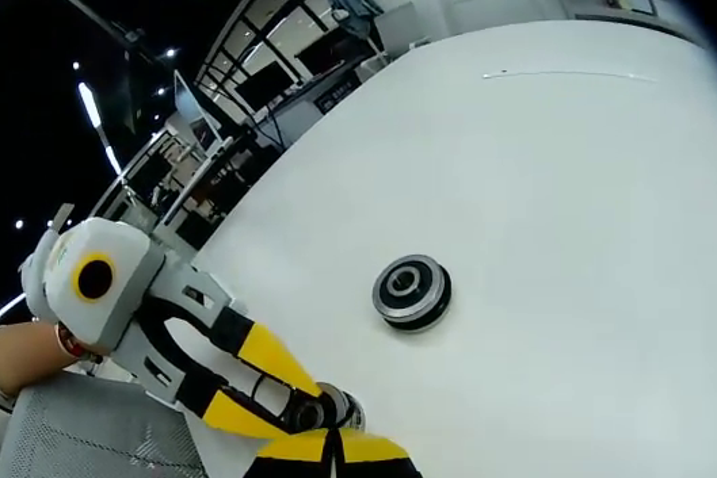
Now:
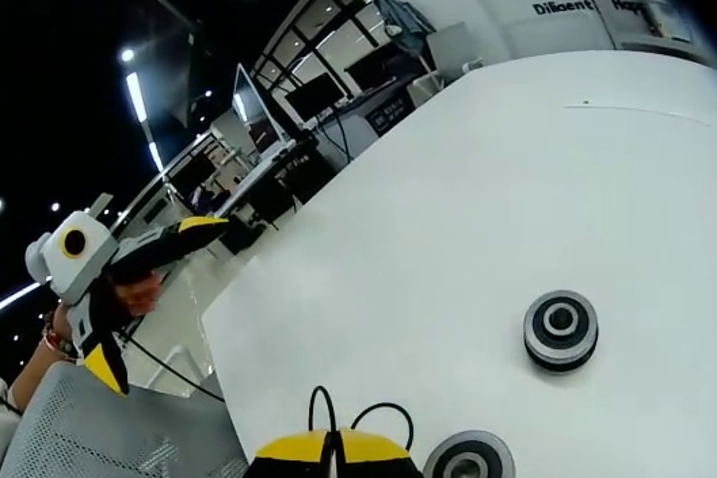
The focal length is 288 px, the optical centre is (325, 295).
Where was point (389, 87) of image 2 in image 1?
[338, 70]
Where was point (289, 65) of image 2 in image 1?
[240, 56]
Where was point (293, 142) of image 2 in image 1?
[230, 140]
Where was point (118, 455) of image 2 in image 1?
[87, 435]
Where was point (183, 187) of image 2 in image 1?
[142, 188]
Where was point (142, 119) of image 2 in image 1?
[97, 125]
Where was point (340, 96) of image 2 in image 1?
[291, 83]
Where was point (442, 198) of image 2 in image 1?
[346, 181]
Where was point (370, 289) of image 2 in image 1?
[277, 271]
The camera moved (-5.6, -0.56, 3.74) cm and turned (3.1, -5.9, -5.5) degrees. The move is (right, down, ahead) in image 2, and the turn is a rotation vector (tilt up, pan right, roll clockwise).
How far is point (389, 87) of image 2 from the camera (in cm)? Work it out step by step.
Same point in image 1: (338, 70)
Lens distortion: too large to triangulate
Depth ≈ 173.2 cm
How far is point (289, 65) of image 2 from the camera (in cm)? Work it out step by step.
Same point in image 1: (240, 56)
Lens distortion: too large to triangulate
Depth ≈ 349.3 cm
